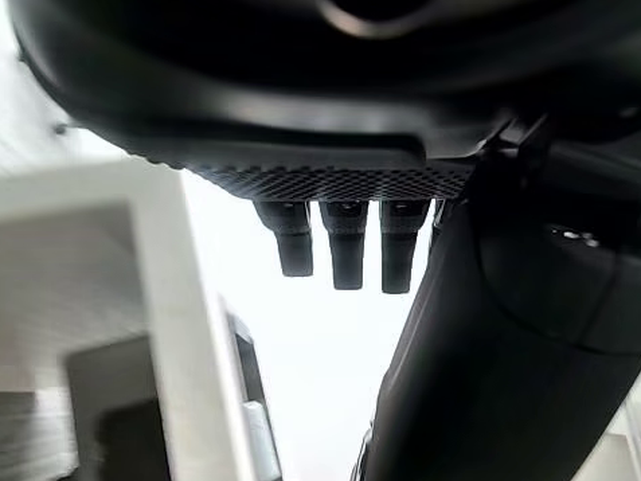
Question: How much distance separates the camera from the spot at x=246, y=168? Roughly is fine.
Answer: Somewhere near 8 centimeters.

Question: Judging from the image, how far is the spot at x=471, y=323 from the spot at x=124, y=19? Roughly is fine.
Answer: Roughly 6 centimeters.

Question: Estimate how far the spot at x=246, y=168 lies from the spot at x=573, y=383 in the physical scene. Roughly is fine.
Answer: About 7 centimeters apart.

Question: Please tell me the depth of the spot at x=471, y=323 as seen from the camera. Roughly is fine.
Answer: About 6 centimeters from the camera.

